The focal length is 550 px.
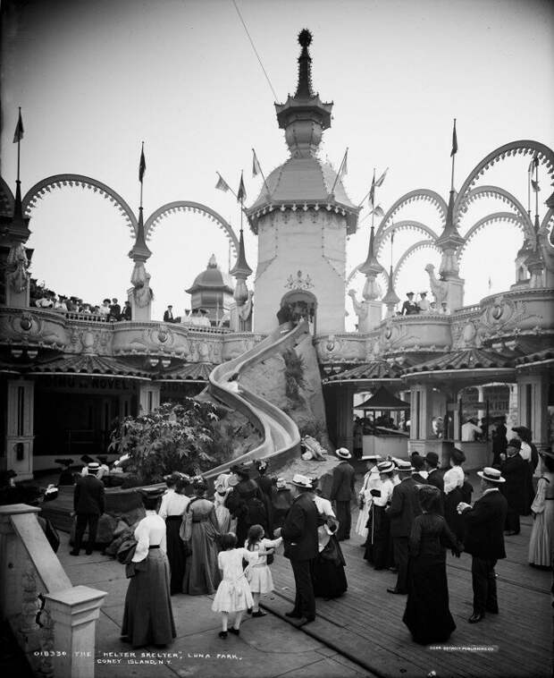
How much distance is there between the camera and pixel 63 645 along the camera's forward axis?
5.35 m

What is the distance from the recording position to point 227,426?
1861 cm

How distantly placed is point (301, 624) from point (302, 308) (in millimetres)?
23865

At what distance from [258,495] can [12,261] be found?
1526 cm

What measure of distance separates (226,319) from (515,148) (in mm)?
22316

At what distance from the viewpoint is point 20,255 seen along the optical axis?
813 inches

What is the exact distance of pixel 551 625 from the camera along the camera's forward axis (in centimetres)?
708

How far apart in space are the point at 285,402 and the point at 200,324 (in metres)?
7.73

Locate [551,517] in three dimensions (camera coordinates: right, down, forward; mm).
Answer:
(4611, 2991, 9273)

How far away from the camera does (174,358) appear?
24.5m

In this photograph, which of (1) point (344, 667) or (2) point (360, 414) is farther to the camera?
(2) point (360, 414)

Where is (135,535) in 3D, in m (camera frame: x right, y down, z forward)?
(-1.73, 2.39, 6.74)

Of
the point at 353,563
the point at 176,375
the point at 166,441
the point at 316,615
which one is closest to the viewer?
the point at 316,615

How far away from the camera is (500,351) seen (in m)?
16.7

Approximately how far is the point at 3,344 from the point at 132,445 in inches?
296

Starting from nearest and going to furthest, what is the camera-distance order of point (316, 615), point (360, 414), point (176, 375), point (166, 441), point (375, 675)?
point (375, 675), point (316, 615), point (166, 441), point (176, 375), point (360, 414)

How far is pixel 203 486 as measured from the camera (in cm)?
852

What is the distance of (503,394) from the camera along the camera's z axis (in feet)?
98.8

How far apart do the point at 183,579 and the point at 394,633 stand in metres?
3.45

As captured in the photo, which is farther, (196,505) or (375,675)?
(196,505)

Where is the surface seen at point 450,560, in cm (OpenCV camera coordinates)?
(325, 413, 1032)

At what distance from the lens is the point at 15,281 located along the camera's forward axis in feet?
67.1

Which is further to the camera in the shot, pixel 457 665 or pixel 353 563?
pixel 353 563
